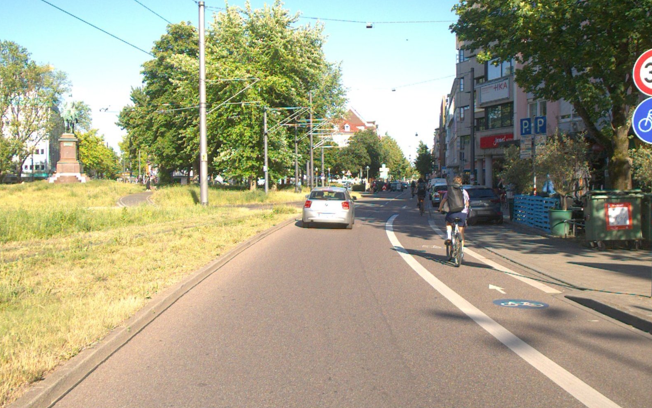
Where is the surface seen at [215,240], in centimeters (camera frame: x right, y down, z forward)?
(-277, 86, 1658)

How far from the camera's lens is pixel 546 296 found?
9672 mm

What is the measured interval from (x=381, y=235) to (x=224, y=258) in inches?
335

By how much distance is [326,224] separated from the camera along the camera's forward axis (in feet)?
81.9

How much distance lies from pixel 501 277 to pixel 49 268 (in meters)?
7.89

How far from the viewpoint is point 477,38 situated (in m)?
22.2

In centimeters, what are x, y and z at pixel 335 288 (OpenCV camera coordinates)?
(14, 123, 1016)

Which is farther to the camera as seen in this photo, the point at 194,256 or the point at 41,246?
the point at 41,246

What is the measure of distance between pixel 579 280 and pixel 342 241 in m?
8.09

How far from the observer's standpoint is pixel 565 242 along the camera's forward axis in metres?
17.5

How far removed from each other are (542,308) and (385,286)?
2.67 m

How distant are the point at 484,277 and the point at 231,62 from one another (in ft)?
145

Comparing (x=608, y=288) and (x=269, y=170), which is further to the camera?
(x=269, y=170)

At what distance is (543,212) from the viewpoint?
70.1 feet

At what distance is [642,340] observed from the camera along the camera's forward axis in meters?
7.00

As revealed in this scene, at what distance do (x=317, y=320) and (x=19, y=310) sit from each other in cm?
327

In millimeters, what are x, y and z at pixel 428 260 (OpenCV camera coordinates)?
(2199, 1155, 14229)

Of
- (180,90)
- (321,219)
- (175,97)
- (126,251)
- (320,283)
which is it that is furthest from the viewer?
(175,97)

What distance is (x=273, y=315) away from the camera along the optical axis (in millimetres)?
7890

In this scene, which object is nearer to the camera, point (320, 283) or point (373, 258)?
point (320, 283)

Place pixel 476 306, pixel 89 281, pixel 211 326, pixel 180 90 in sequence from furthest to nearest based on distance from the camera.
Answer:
pixel 180 90 > pixel 89 281 > pixel 476 306 > pixel 211 326

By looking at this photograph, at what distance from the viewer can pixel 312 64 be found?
55.1 meters

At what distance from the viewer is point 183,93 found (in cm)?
6375
